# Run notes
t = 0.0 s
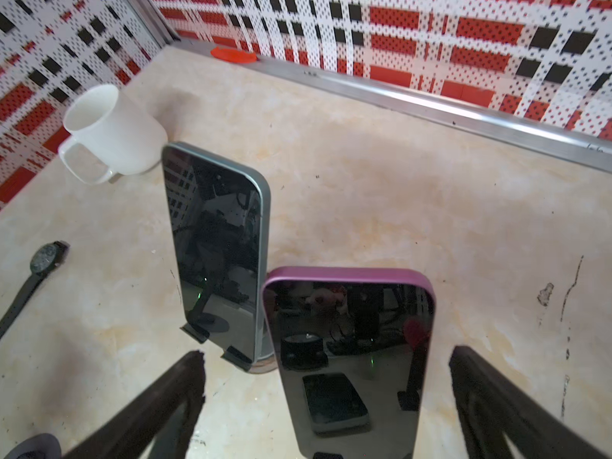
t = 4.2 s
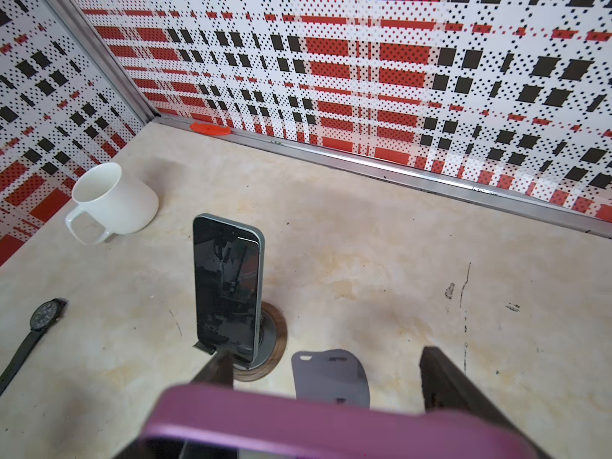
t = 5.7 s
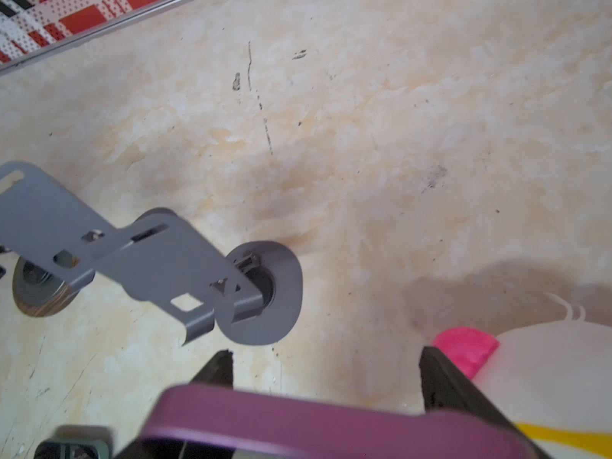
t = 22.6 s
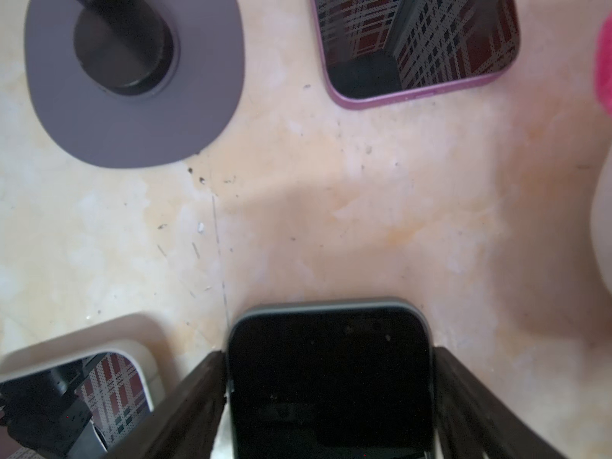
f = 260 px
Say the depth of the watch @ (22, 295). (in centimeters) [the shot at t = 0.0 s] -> 37.9 centimeters.
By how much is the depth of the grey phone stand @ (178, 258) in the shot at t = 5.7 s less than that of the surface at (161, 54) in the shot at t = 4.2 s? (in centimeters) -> 40.3 centimeters.
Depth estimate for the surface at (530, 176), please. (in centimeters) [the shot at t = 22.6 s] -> 9.3 centimeters.
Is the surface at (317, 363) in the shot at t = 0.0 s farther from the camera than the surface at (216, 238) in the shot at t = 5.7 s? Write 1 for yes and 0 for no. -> 0
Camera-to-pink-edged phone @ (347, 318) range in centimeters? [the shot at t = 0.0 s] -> 10.6 centimeters.
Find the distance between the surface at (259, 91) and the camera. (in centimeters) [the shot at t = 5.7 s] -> 28.5 centimeters.
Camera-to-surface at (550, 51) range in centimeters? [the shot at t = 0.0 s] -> 25.9 centimeters.
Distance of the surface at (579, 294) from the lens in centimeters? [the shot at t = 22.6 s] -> 9.2 centimeters.
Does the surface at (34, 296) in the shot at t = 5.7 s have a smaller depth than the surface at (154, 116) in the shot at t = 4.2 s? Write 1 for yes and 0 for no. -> 1
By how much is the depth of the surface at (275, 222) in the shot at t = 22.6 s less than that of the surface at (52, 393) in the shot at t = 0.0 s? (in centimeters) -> 21.3 centimeters.
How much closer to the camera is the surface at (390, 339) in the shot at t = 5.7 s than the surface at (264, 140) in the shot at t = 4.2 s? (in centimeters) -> 39.4 centimeters.
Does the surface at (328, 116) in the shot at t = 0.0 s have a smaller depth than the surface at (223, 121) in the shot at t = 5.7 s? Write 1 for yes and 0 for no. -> 0
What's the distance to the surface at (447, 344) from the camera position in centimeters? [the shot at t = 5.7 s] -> 14.2 centimeters.
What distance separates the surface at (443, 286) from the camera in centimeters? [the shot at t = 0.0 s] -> 24.6 centimeters.
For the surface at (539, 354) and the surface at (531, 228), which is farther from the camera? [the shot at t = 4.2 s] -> The surface at (531, 228).
